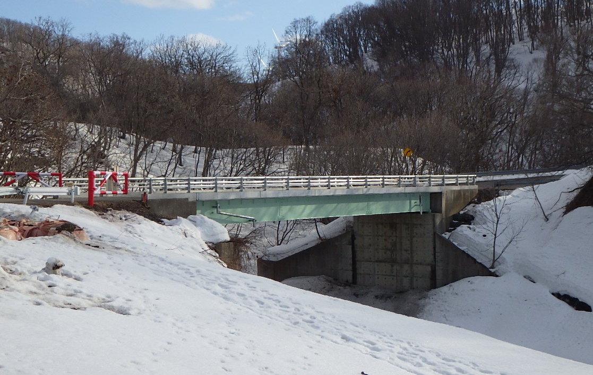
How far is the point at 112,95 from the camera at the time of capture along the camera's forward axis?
56688 millimetres

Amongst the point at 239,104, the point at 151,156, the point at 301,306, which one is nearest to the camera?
the point at 301,306

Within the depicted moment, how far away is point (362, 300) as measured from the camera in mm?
32094

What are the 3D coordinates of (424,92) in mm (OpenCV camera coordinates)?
(14665, -10817, 63562)

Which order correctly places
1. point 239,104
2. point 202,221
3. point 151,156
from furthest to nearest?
1. point 239,104
2. point 151,156
3. point 202,221

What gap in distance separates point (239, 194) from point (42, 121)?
444 inches

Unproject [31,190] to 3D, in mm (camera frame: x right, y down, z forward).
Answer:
(-7619, 84, 16016)

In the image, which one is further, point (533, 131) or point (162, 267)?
point (533, 131)

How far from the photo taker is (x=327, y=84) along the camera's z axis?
2621 inches

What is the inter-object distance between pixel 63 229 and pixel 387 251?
2358 cm

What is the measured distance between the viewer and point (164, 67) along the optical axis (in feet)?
211

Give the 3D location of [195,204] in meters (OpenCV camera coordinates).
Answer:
(-3.63, 0.60, 19.92)

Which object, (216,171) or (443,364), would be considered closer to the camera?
(443,364)

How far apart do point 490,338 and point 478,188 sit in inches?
968

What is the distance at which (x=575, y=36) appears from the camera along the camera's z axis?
218 ft

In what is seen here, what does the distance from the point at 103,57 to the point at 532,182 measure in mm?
45028

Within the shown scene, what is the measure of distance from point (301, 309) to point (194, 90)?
162ft

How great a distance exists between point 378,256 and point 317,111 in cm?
3527

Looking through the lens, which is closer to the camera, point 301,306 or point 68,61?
point 301,306

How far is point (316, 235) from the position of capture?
3744 centimetres

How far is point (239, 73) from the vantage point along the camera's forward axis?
69125mm

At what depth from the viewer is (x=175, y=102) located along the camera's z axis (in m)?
53.9

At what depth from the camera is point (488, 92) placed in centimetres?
6116
